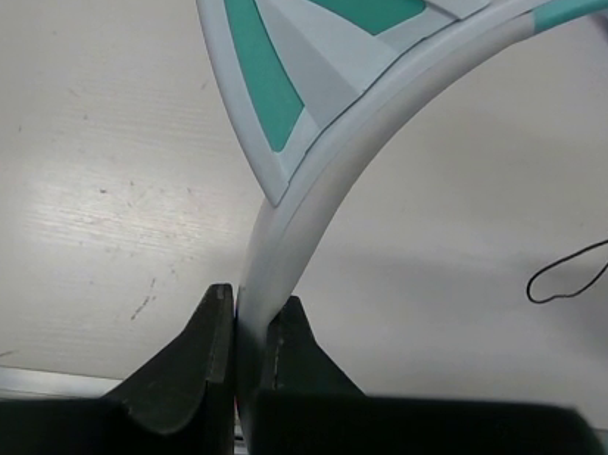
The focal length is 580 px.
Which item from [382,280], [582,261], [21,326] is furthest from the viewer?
[582,261]

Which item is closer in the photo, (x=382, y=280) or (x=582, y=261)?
(x=382, y=280)

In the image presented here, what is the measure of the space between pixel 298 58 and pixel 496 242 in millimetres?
498

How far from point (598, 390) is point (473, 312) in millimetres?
150

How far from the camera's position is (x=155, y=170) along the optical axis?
0.513 metres

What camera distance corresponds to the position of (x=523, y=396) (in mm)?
555

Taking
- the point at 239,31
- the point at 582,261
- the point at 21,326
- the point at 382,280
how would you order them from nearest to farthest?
the point at 239,31, the point at 21,326, the point at 382,280, the point at 582,261

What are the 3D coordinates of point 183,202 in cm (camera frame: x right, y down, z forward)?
(-10.8, -2.2, 51.5)

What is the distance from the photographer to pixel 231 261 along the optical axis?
51.9 centimetres

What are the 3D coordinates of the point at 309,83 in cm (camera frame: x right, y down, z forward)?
(0.1, -2.6, 10.6)

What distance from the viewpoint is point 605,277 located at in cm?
58.0

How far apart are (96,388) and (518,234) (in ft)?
1.367

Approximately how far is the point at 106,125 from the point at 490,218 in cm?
36.9

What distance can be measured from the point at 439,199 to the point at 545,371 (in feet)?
0.640

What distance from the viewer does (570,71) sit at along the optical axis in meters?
0.594

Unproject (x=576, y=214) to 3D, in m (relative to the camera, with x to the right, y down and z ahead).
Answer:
(0.269, -0.013, 0.581)

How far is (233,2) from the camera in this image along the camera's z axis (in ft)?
0.331

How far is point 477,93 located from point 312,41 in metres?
0.509

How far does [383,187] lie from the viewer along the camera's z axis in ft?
1.801

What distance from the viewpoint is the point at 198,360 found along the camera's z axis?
0.090 m

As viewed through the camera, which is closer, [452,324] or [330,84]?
[330,84]

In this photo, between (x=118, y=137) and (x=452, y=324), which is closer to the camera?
(x=118, y=137)

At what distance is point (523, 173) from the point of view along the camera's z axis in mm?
575
